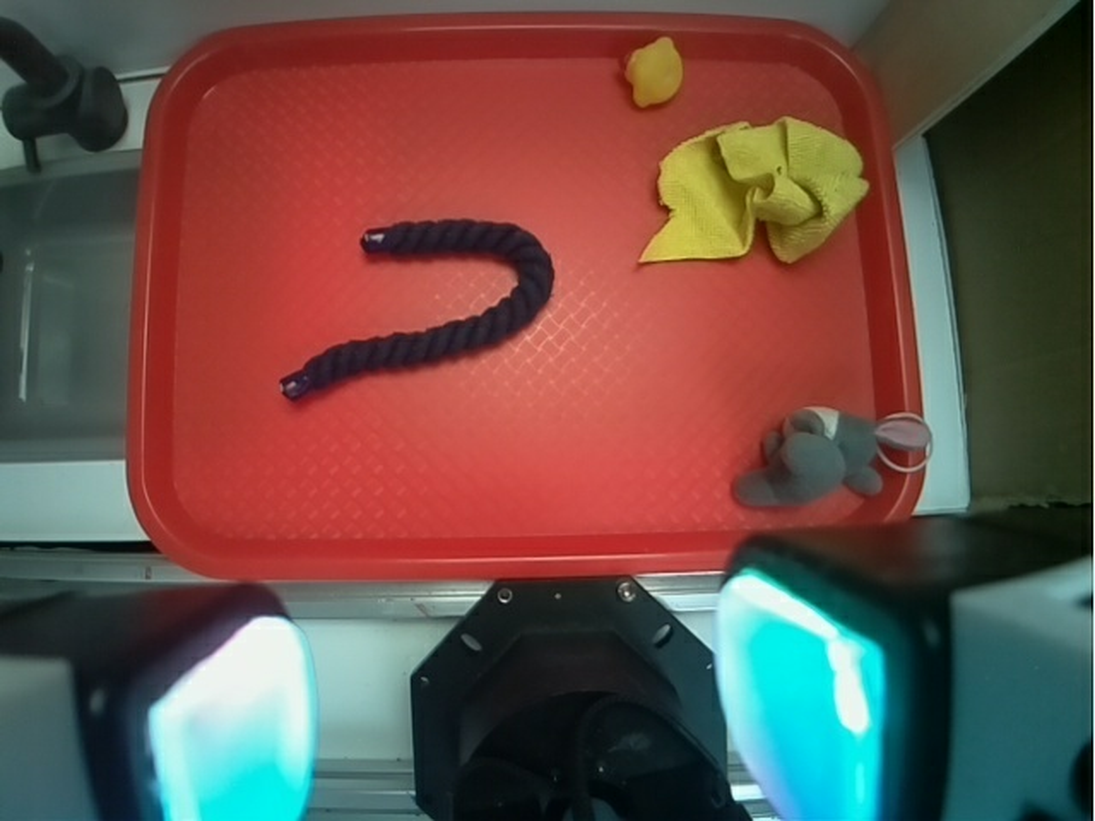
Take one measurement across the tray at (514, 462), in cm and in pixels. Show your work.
True span: about 41.1 cm
Opposite edges: (133, 300), (909, 293)
Span in the image = sqrt((909 - 133)^2 + (300 - 293)^2) = 776 px
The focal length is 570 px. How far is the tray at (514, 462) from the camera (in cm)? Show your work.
Distance from the camera = focal length * true span / span in the image = 570 * 41.1 / 776 = 30.2 cm
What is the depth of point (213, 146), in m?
0.30
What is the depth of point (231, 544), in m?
0.28
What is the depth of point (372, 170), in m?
0.30
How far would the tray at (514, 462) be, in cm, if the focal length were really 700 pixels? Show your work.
Distance from the camera = focal length * true span / span in the image = 700 * 41.1 / 776 = 37.1 cm
